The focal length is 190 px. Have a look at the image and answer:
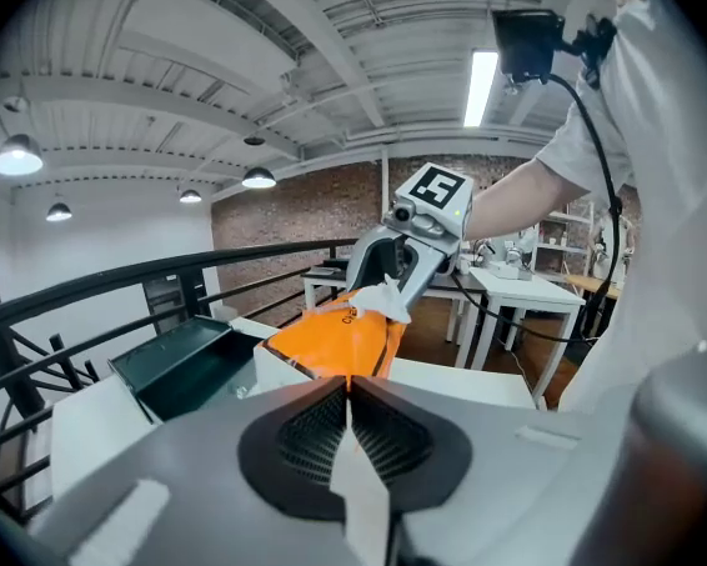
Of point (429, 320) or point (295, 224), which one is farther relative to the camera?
point (295, 224)

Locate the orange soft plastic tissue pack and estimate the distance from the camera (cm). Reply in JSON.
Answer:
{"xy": [337, 336], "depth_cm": 12.2}

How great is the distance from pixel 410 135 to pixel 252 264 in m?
4.55

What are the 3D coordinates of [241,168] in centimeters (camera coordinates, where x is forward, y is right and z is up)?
(412.0, -296.5, 308.9)

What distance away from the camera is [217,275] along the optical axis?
204.18 inches

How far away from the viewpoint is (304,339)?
122mm

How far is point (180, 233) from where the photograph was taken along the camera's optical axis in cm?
419.7

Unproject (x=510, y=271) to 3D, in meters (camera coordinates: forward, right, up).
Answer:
(1.123, 1.114, 0.081)

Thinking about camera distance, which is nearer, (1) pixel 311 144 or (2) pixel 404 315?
(2) pixel 404 315

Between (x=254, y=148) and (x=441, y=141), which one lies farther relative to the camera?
(x=254, y=148)

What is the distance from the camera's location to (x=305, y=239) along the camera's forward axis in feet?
12.79

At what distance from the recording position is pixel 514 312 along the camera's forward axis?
1500 mm

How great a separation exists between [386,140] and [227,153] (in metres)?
3.43

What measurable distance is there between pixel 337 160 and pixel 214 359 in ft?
12.92

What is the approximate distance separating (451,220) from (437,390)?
0.29 meters

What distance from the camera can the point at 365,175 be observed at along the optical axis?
319.9 cm

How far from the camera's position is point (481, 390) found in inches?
11.25

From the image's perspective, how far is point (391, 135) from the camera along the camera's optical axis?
256.3 cm
